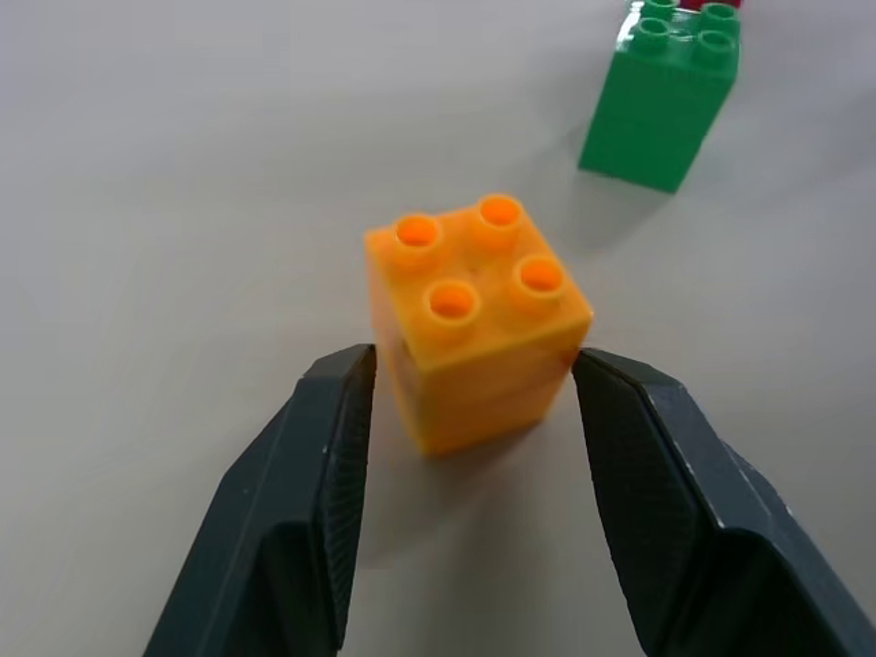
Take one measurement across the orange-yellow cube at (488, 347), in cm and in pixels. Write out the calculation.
Actual size ≈ 4.3 cm
Opposite edges: (447, 214), (514, 431)
Size in pixels = √((514 - 447)² + (431 - 214)²) = 227 px
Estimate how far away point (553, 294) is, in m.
0.085
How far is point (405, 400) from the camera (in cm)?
10.5
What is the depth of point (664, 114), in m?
0.142
